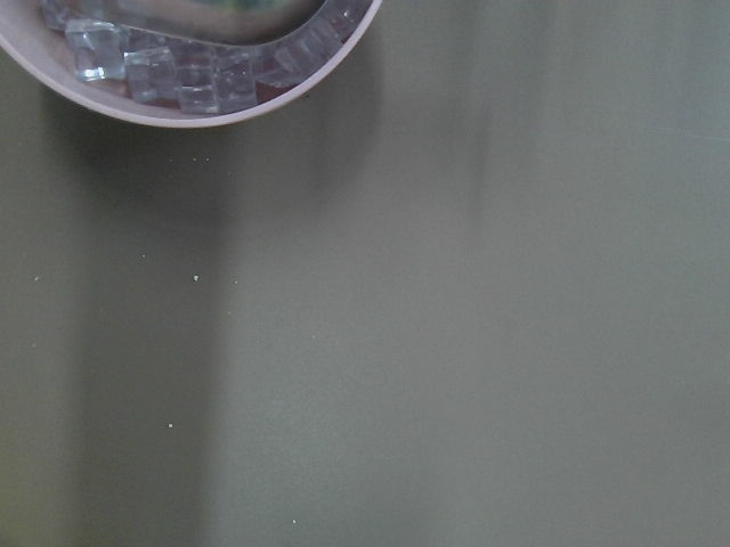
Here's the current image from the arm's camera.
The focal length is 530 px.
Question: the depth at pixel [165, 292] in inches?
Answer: 13.2 inches

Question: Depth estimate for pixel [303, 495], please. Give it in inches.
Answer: 14.0 inches

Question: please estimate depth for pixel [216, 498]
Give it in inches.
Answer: 13.8 inches

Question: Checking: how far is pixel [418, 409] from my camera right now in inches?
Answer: 13.9 inches

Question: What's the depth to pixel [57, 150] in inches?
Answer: 12.7 inches

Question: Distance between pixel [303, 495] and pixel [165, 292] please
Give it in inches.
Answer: 6.4 inches

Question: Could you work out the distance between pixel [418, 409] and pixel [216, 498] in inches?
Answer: 5.8 inches

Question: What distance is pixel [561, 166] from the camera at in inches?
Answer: 13.4 inches

